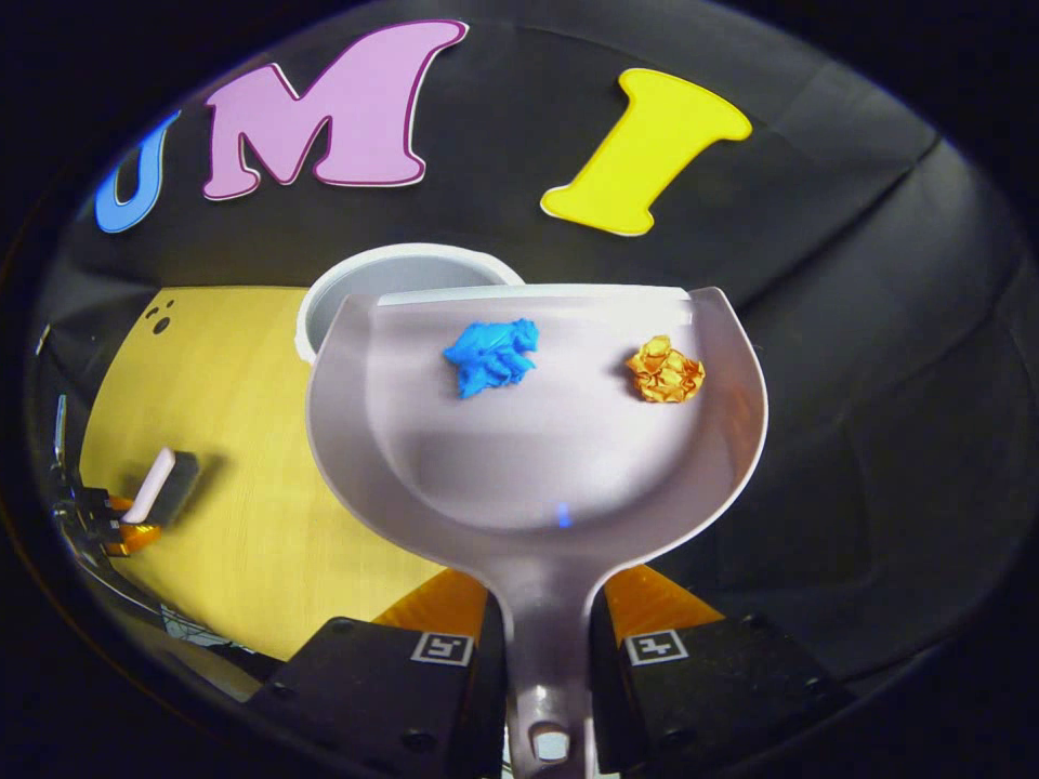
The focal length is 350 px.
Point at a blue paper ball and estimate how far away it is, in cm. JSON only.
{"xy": [490, 355], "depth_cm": 17.6}
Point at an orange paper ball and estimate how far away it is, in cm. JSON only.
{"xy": [666, 369], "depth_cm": 17.2}
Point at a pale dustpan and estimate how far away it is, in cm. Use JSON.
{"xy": [542, 476], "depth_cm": 16.7}
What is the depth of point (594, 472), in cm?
16.8
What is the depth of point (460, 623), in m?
0.08
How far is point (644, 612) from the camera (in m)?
0.09
